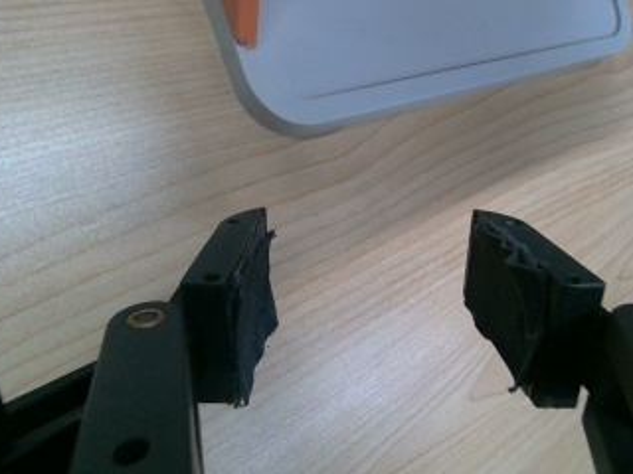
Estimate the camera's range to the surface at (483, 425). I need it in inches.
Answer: Around 7.4 in.
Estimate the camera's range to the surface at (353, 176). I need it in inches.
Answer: Around 6.6 in.
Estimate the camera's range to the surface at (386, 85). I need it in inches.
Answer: Around 6.6 in.
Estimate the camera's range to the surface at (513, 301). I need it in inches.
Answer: Around 3.2 in.
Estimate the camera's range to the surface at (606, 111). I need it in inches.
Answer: Around 9.7 in.
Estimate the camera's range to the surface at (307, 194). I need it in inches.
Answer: Around 6.3 in.
